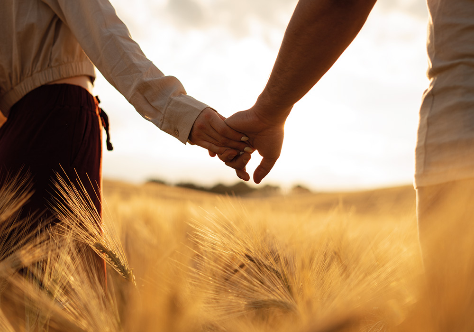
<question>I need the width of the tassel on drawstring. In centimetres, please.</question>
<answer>1.3 centimeters.</answer>
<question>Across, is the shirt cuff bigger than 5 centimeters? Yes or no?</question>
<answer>Yes.</answer>
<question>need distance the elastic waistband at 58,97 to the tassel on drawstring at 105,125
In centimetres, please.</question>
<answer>15.0 centimeters.</answer>
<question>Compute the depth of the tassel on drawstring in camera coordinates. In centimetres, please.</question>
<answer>110.8 centimeters.</answer>
